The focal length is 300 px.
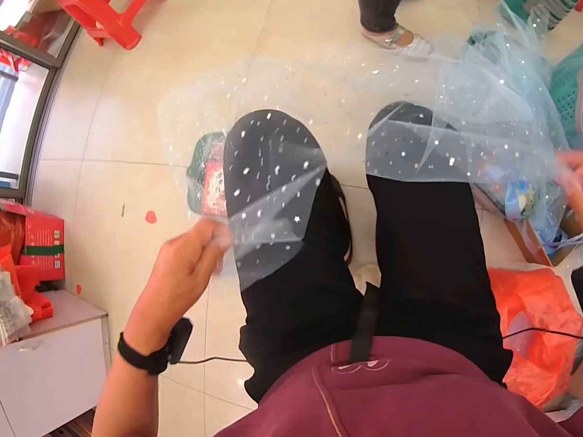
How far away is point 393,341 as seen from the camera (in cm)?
32.4

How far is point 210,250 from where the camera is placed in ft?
1.04

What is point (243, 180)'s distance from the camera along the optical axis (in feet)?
1.26

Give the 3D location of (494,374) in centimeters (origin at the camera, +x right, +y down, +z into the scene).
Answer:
(26.9, 20.9, 28.5)

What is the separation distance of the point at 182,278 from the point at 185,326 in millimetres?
105

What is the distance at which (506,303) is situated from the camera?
1.761 feet

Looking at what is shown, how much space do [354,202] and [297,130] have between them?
0.45 meters

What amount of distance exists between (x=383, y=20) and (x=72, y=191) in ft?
4.46

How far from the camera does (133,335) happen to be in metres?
0.28

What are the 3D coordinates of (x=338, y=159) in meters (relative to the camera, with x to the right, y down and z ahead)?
(0.127, -0.159, 0.783)

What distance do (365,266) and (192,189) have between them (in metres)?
0.52

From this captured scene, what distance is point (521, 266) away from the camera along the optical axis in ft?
2.26

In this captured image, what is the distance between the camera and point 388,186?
43.8 centimetres

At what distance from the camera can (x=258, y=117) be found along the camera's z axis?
389 millimetres

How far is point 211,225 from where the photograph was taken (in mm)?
309

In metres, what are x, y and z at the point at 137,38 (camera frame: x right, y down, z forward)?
(-0.695, -0.793, 0.996)

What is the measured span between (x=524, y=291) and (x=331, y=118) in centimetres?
66.6
